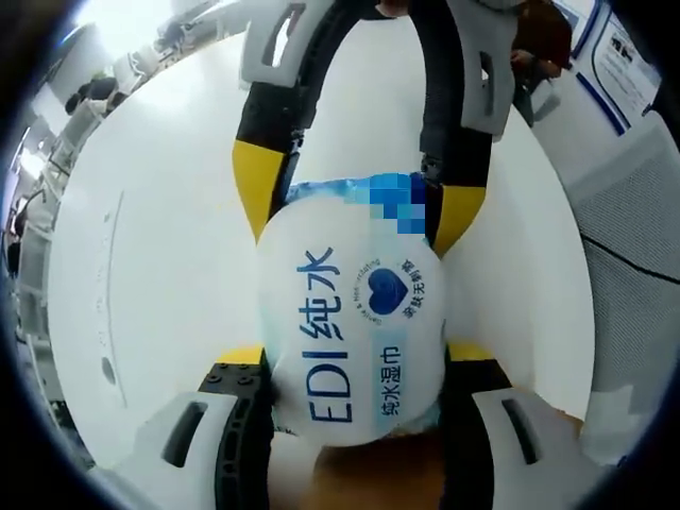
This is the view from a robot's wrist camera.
how far away is the wet wipes pack located at (x=356, y=324) from the camera in this shot

About 7.5 cm

Would pixel (x=341, y=277) be more than 17 cm from the camera in this shot? True or false?

False

For pixel (x=527, y=304) and pixel (x=359, y=90), which is farther from the camera?

Pixel (x=359, y=90)

